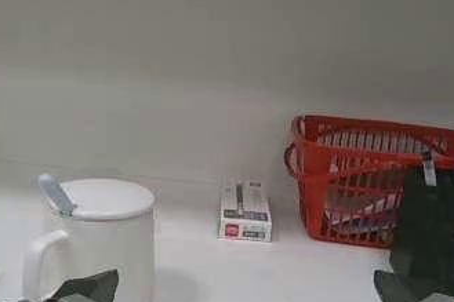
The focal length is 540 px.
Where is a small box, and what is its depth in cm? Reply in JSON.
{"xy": [244, 215], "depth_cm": 60.9}
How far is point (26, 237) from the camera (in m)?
0.565
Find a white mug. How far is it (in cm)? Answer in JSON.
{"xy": [100, 235], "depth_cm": 39.5}
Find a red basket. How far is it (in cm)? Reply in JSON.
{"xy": [348, 163], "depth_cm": 56.8}
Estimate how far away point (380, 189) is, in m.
0.578
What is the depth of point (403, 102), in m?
0.727
